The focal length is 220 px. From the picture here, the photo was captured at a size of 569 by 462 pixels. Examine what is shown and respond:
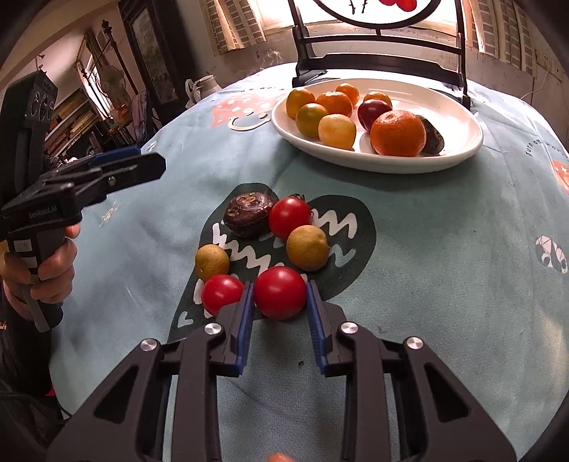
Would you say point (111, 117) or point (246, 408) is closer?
point (246, 408)

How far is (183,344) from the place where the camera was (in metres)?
0.067

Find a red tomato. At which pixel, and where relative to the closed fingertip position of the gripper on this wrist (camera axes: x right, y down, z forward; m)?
(280, 293), offset (-0.002, -0.005, -0.020)

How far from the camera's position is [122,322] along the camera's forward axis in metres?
0.146

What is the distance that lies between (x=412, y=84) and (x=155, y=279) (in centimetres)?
42.4

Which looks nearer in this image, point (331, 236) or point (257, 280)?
point (257, 280)

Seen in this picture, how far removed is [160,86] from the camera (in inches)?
48.97

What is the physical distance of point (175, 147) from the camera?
0.319 meters

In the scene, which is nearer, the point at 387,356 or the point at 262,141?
the point at 387,356

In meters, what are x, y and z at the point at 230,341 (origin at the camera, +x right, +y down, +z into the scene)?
(-0.019, 0.041, 0.073)

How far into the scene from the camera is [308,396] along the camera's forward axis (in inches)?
3.68

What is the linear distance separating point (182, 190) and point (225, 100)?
0.897 feet

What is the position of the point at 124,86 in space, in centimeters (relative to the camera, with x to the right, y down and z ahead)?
(-156.9, -145.4, 137.8)

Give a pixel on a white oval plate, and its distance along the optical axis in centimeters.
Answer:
(455, 121), 18.8 centimeters

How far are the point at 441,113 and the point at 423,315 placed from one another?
27.7 centimetres

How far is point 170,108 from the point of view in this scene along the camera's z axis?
4.545ft

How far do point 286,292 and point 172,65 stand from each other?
165.2cm

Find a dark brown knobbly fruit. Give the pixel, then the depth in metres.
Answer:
[248, 215], 0.156 metres

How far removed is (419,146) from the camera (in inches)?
4.96

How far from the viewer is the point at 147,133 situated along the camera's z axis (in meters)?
1.501
